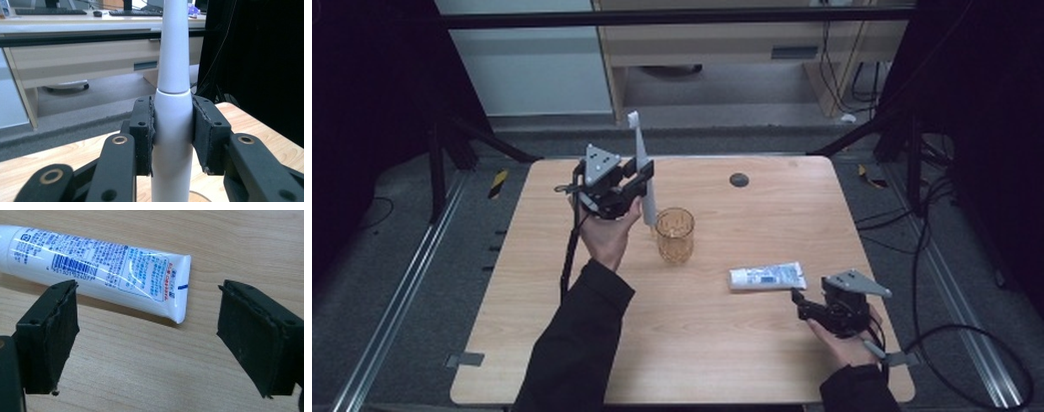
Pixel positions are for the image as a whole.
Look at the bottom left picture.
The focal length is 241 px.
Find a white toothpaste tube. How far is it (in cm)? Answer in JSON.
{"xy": [88, 264], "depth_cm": 16.5}
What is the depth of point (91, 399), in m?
0.139
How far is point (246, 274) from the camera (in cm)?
18.9
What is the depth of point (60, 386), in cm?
14.4
